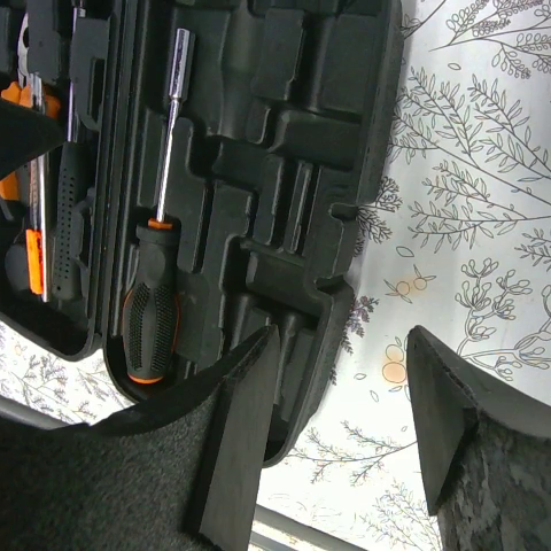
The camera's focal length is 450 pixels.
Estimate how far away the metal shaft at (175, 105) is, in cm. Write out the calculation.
Actual span ≈ 9.9 cm
Endpoints: (161, 222), (185, 30)
Apparent span = √((185 - 161)² + (222 - 30)²) = 193 px
Distance = focal length · actual span / apparent span = 450 · 9.9 / 193 = 23.1 cm
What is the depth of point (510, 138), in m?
0.187
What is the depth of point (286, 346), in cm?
22.3
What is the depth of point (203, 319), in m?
0.254
